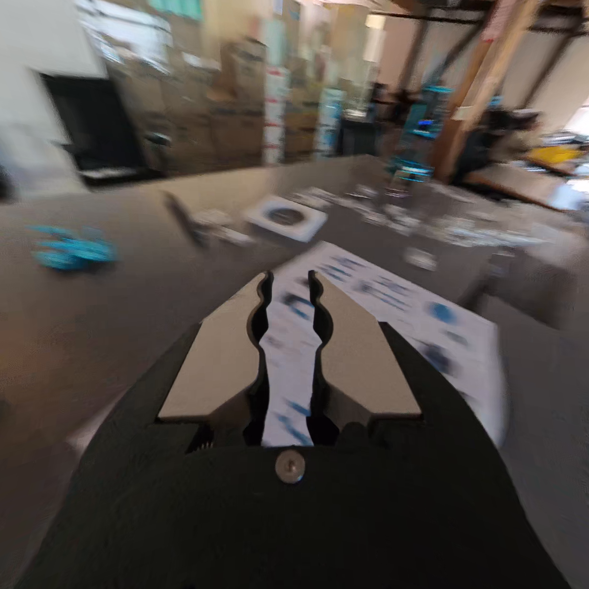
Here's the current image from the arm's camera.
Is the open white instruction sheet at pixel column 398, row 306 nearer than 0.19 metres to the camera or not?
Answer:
no
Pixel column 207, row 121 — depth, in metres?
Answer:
Pixel column 207, row 121 sits about 2.457 metres away.
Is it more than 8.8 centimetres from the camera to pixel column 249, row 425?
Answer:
yes
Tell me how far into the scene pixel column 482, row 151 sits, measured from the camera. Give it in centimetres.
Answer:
Maybe 366.1 centimetres.
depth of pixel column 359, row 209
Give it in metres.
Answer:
It's about 0.584 metres away.
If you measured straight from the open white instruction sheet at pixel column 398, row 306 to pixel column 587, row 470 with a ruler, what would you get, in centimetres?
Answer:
Straight line: 23.1 centimetres.
